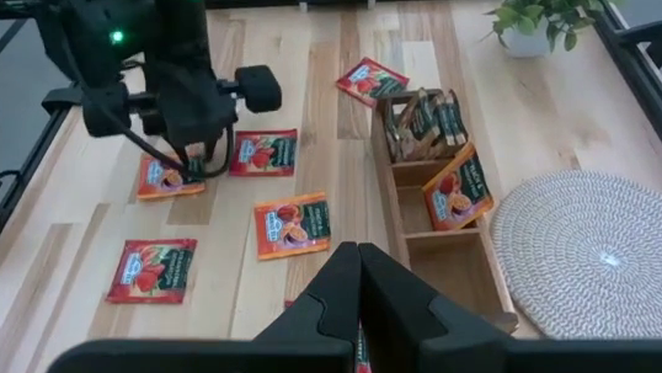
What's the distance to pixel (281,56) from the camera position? around 0.566 m
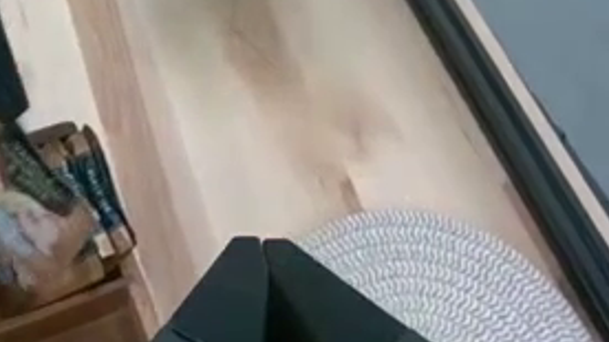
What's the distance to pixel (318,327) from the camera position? around 0.078 m
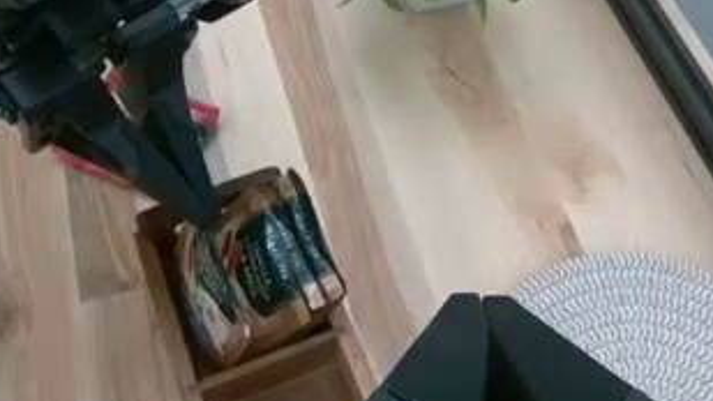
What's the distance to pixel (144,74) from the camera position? around 0.288 m
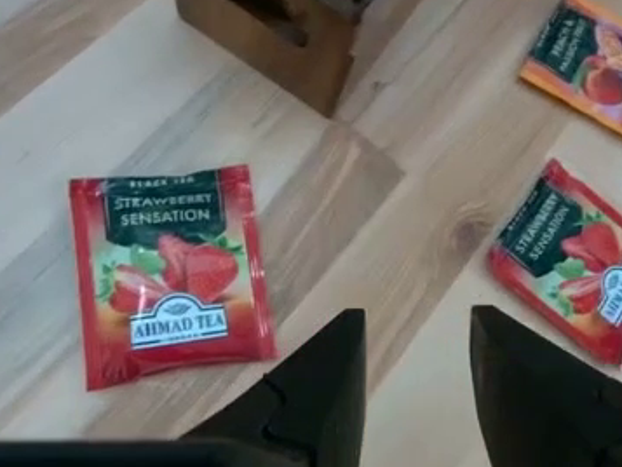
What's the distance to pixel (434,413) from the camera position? around 0.214 m
